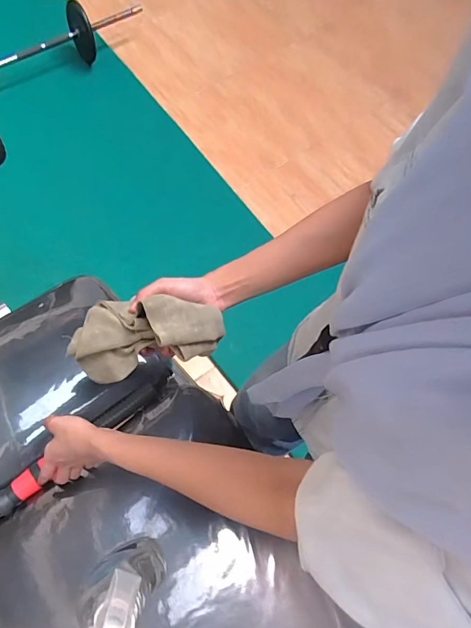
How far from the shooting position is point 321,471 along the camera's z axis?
10.60 inches

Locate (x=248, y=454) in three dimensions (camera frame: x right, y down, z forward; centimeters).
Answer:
(0.5, 12.3, 35.5)

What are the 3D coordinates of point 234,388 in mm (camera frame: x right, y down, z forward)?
(-27, 233, 1258)

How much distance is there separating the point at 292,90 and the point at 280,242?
1793 millimetres

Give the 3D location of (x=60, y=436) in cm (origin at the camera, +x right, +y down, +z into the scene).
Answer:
(-19.8, 13.7, 41.2)

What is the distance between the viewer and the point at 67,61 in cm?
163.3

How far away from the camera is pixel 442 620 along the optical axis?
0.209 meters

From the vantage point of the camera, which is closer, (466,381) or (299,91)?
(466,381)

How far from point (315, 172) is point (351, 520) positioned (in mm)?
1652

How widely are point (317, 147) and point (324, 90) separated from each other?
448 millimetres

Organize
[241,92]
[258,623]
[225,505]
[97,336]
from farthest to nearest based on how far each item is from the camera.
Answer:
[241,92] > [258,623] > [97,336] > [225,505]

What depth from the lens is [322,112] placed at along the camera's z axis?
1.986 m

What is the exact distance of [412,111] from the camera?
2.058m

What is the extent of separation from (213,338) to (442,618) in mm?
290

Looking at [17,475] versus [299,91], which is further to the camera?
[299,91]

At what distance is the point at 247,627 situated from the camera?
1.530 ft

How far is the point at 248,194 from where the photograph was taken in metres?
1.643

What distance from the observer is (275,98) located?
1.951 m

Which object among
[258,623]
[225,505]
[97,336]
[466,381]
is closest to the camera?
[466,381]

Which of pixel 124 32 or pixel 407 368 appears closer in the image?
pixel 407 368

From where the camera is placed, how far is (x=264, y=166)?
67.04 inches

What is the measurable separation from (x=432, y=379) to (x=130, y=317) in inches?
12.07

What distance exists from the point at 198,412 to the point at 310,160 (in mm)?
1391
